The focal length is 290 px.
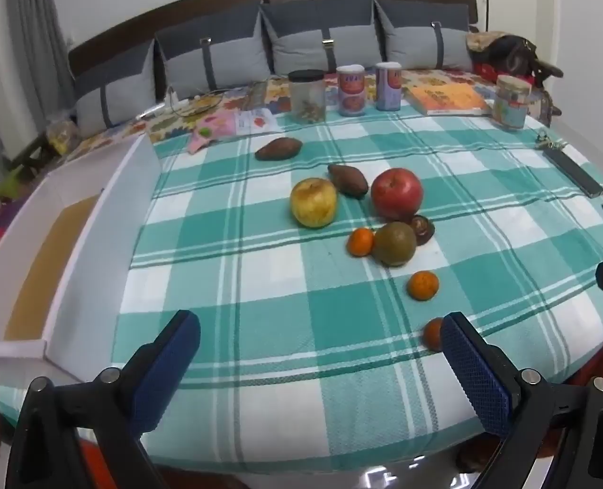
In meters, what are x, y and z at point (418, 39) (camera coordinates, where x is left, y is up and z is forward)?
(-0.592, 1.051, 1.144)

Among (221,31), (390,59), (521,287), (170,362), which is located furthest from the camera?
(390,59)

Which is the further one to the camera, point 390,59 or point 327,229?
point 390,59

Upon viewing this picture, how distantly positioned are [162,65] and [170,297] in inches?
57.25

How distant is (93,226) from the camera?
29.9 centimetres

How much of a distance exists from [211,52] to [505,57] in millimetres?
1485

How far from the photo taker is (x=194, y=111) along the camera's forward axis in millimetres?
1093

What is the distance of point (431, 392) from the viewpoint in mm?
219

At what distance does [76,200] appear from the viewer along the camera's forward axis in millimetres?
502

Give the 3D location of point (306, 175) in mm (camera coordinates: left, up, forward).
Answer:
(-8, 115, 478)

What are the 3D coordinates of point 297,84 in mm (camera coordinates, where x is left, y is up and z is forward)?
(13, 353, 578)

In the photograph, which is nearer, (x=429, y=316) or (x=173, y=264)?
(x=429, y=316)

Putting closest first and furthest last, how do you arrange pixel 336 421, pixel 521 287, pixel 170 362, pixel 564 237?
pixel 170 362 → pixel 336 421 → pixel 521 287 → pixel 564 237

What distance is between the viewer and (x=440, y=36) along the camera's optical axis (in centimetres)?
111.3

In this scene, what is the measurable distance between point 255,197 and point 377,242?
8.69 inches

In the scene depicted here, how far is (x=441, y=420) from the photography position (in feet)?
0.65

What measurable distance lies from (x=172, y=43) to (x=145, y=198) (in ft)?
3.91

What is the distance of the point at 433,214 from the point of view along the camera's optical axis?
1.234 feet

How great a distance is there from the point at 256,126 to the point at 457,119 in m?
0.48

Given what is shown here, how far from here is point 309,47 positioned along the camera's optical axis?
1172 mm

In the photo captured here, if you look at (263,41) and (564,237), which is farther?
(263,41)

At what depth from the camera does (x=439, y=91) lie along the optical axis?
2.148 ft

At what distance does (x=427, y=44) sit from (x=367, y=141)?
3.761 ft
